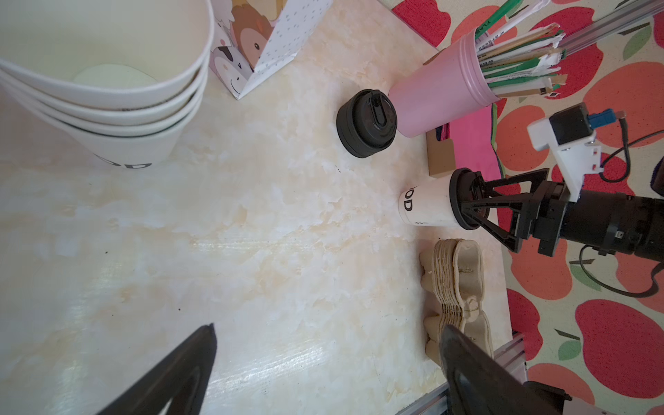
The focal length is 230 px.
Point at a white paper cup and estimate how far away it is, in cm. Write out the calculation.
Pixel: (425, 206)
Edges: (423, 183), (430, 225)
Size in the image = √((430 − 423)² + (225 − 183)²) = 43 px
True size ≈ 6.6 cm
Depth = focal length × true size ÷ size in the image = 230 × 6.6 ÷ 43 = 35.3 cm
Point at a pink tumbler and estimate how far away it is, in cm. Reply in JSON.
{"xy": [446, 90], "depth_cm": 36.2}
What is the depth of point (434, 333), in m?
0.40
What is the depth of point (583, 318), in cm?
57.5
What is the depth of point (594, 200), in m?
0.24
